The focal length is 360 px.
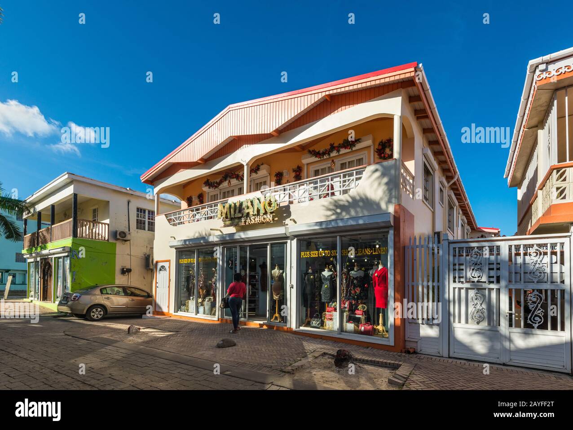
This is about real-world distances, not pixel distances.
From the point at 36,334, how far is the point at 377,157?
1121cm

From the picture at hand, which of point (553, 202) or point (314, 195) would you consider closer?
point (553, 202)

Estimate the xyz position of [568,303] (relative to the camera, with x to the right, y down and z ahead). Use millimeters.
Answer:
(5018, 1572, 6514)

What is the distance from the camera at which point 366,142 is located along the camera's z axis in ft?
36.5

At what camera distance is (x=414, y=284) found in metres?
8.23

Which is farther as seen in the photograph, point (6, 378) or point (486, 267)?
point (486, 267)

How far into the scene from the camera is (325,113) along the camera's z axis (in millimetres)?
11014

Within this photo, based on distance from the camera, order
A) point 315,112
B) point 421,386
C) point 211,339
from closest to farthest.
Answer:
point 421,386, point 211,339, point 315,112

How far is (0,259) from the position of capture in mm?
35923

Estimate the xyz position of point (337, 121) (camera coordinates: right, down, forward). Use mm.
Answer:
(1467, -2704, 10515)

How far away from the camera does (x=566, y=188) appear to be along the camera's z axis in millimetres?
8062

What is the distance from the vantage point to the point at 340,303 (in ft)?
31.2

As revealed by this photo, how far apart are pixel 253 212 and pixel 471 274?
637 cm

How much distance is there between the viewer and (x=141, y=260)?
21068mm

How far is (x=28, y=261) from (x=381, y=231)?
25067mm

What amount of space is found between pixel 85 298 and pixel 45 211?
14171 millimetres

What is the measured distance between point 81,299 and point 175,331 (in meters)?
5.10

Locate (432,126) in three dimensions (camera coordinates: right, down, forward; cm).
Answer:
(447, -273, 1122)

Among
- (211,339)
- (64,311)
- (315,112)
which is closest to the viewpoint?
(211,339)

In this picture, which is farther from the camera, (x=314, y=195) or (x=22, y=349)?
(x=314, y=195)

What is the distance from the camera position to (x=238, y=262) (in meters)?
12.2

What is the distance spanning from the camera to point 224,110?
45.8 ft

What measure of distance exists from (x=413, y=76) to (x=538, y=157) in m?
5.38
